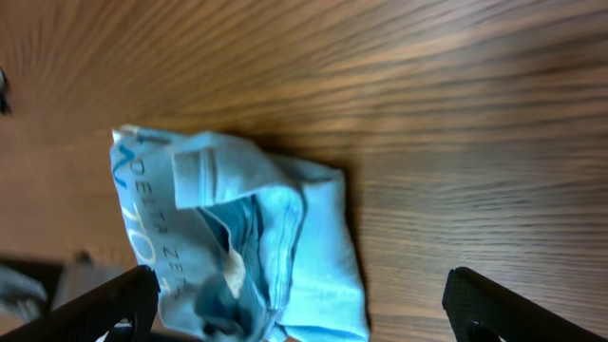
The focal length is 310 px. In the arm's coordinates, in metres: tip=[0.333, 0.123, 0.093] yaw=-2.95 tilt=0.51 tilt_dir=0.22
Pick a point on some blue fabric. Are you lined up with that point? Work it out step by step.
Blue fabric: at (233, 208)
Going straight down, the gripper lands at: (389, 164)
Error right in the picture ≈ -0.090 m
Error up in the picture ≈ -0.040 m
Picture right, in the arm's axes = (cos(yaw), sin(yaw)) = (cos(-2.95), sin(-2.95)) = (-0.982, -0.190)
Picture up, in the arm's axes = (-sin(yaw), cos(yaw)) = (0.190, -0.982)
Move = error right · picture right + error up · picture up = -0.090 · (-0.982, -0.190) + (-0.040) · (0.190, -0.982) = (0.081, 0.056) m
New position = tip + move = (0.333, 0.123) + (0.081, 0.056) = (0.414, 0.179) m
Length of the move = √(0.081² + 0.056²) = 0.098 m
Lined up (within 0.02 m)? 0.098 ≥ 0.02, so no
